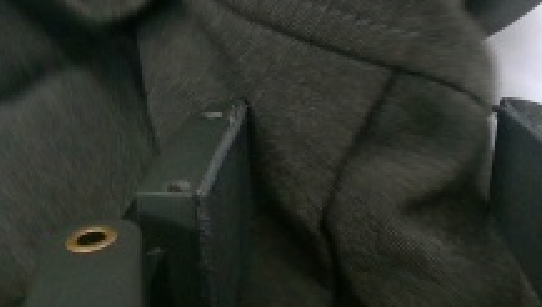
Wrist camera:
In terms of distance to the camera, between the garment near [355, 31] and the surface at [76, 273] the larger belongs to the garment near [355, 31].
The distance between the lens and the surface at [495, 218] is 0.112 meters.
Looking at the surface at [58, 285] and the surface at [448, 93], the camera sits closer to the surface at [58, 285].
